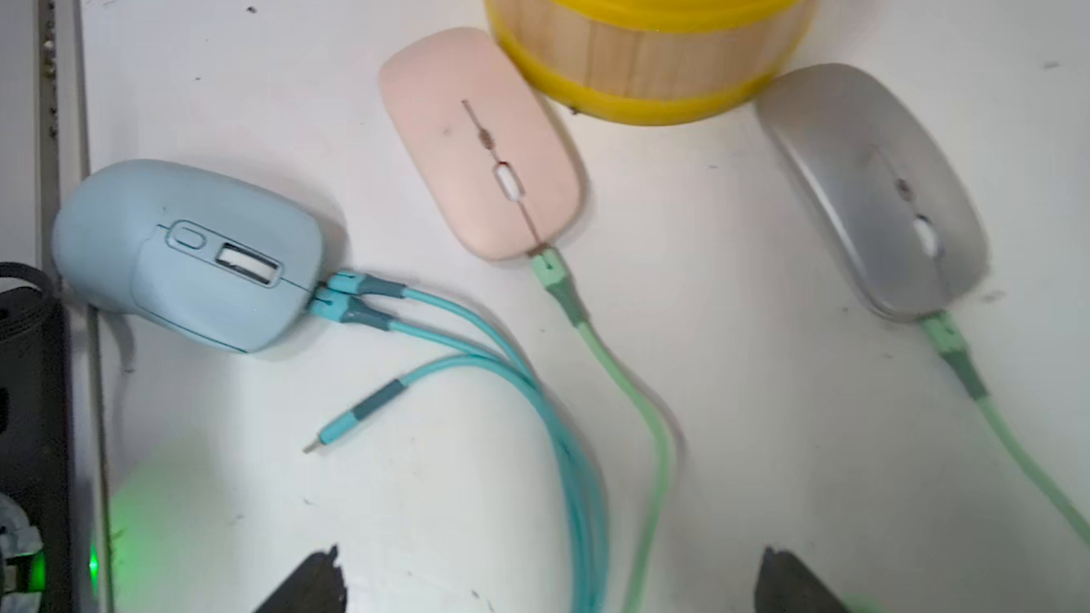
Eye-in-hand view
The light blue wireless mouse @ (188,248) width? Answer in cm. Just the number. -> 5.8
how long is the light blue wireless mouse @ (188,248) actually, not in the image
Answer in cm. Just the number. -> 9.7
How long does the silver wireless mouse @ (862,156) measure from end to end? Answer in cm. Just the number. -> 10.8
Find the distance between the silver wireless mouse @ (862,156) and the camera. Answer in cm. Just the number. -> 22.3
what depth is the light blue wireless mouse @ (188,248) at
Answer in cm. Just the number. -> 20.4
